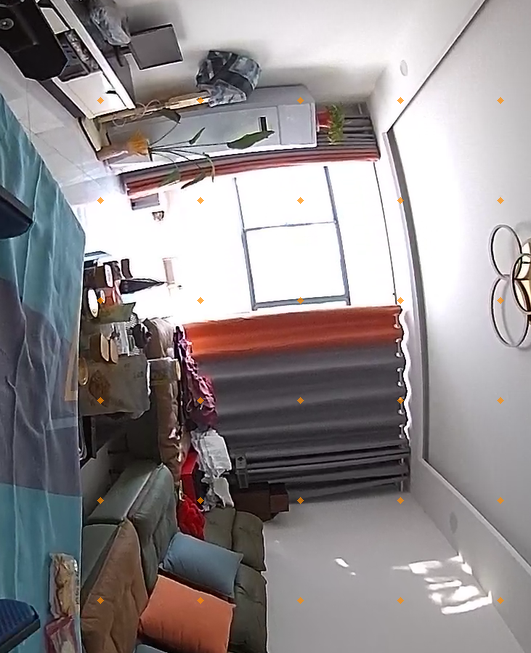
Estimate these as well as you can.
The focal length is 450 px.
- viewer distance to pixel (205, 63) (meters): 2.70
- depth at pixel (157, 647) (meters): 1.31
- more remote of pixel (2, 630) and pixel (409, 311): pixel (409, 311)
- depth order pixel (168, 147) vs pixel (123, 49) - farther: pixel (168, 147)
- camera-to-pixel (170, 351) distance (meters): 2.44
